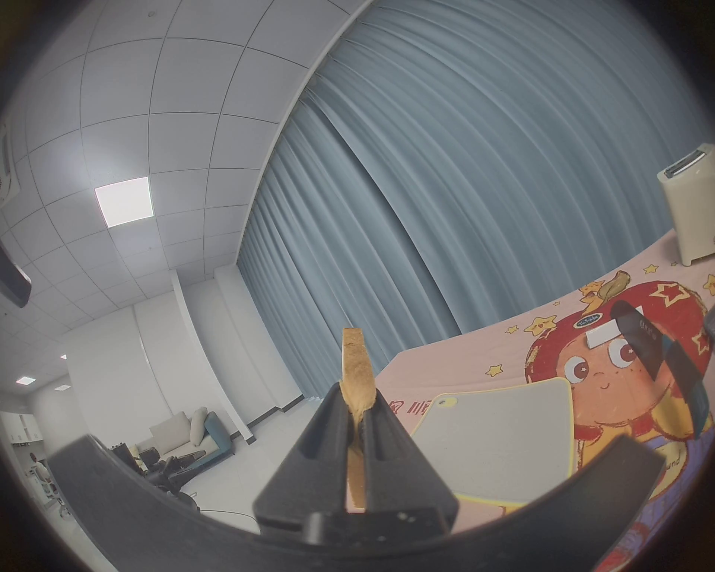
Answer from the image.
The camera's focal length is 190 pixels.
Does the camera see the tan crust at [356, 358] at a greater distance than the surface at [288, 361]?
No.
How far is the surface at [244, 213] from where the picture was taken? Use meters. Answer in a sentence.
The surface at [244, 213] appears at a camera distance of 2.46 m.
I'd like to know which is nearer the camera: the surface at [217, 301] or the surface at [436, 267]. Answer in a sentence.
Looking at the surface at [217, 301] and the surface at [436, 267], what sits nearer the lens is the surface at [436, 267].
what is distance between the surface at [436, 267] and the tan crust at [356, 358]
Use meters. Answer in a sentence.
A string stretched from the surface at [436, 267] to the tan crust at [356, 358] would measure 1.05 m.
Depth ordering question: the surface at [241, 223] in front of the surface at [219, 334] relative to the camera?
Yes.
